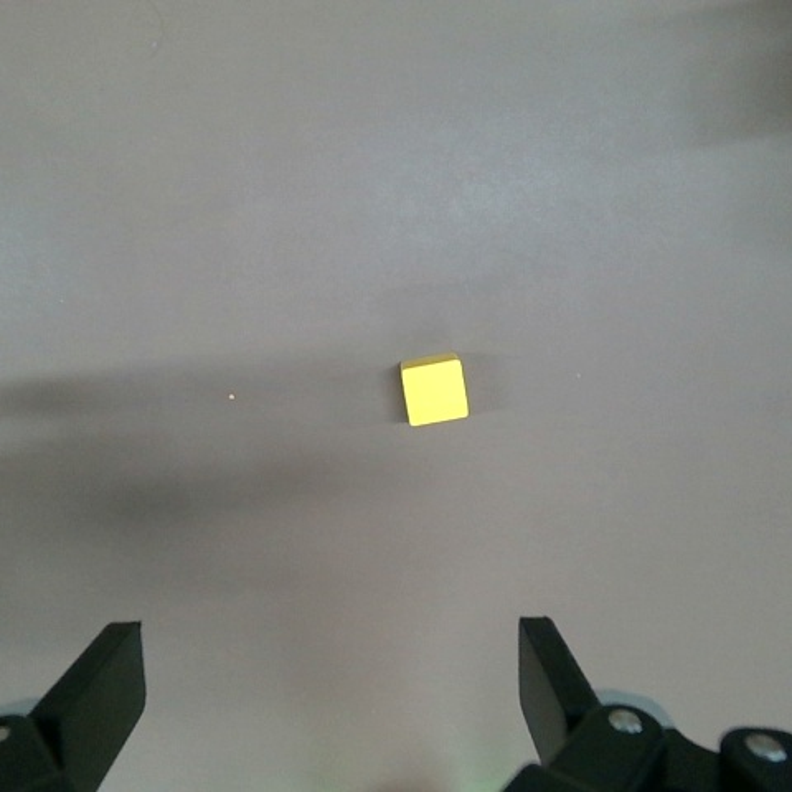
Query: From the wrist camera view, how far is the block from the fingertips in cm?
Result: Roughly 37.8cm.
